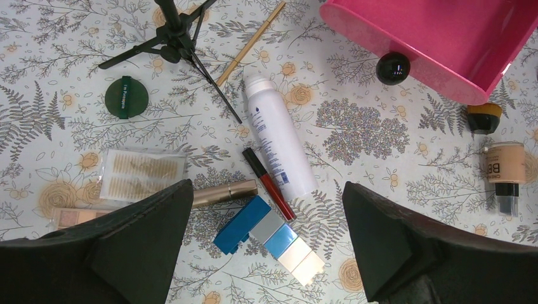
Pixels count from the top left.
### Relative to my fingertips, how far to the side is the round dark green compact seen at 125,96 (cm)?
Left: 17.4 centimetres.

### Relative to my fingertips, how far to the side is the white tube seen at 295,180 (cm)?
Right: 3.1 centimetres.

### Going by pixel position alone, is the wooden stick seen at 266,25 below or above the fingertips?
Above.

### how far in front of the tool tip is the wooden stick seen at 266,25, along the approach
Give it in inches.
~11.6 inches.

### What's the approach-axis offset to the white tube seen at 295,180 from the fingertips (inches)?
~3.6 inches.

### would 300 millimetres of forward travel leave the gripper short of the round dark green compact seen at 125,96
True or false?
False.

